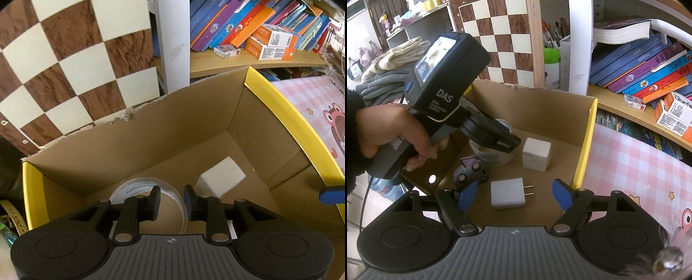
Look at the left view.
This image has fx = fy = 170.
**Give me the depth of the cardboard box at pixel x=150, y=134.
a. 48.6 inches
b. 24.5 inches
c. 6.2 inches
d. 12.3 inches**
c

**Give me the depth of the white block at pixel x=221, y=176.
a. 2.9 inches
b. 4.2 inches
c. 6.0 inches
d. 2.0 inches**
c

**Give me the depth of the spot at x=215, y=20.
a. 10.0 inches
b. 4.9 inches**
a

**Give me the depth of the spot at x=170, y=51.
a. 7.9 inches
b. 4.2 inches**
a

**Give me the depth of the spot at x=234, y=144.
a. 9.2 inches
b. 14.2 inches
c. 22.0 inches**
a

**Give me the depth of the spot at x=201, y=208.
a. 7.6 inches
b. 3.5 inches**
b

